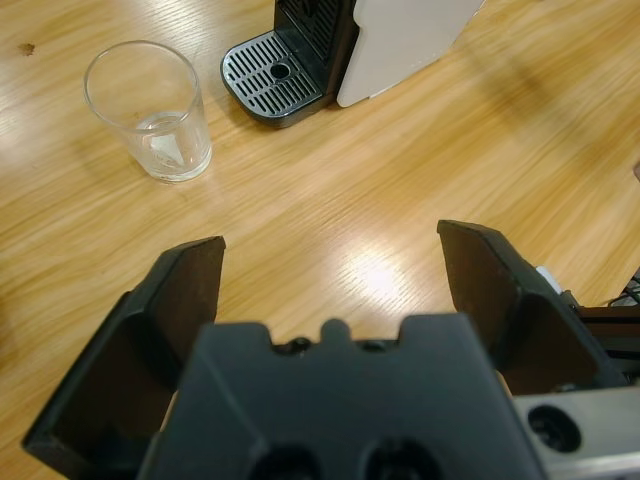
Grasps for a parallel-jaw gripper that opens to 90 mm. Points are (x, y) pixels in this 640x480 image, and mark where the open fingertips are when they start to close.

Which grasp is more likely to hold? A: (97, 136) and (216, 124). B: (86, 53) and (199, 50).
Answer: A

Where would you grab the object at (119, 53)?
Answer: [[90, 124], [211, 91]]

